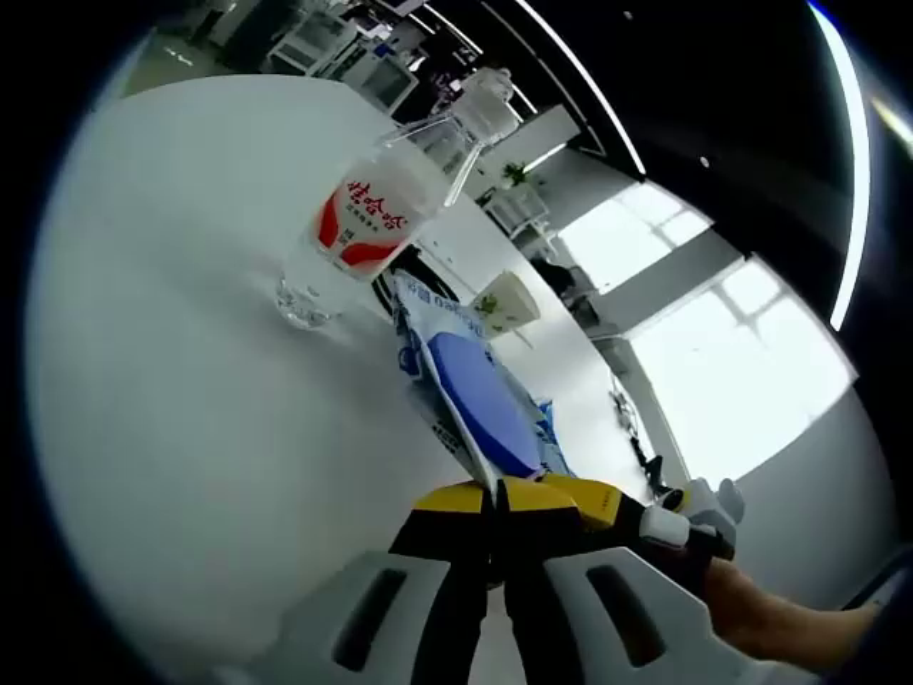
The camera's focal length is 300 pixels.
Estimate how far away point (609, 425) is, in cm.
80.3
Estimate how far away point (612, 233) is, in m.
3.593
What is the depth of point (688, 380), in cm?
217.9
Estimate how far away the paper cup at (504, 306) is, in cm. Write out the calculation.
Actual span ≈ 6.2 cm
Opposite edges: (493, 281), (515, 329)
Apparent span = √((515 - 493)² + (329 - 281)²) = 53 px
Distance from the camera = focal length × actual span / apparent span = 300 × 6.2 / 53 = 35.1 cm
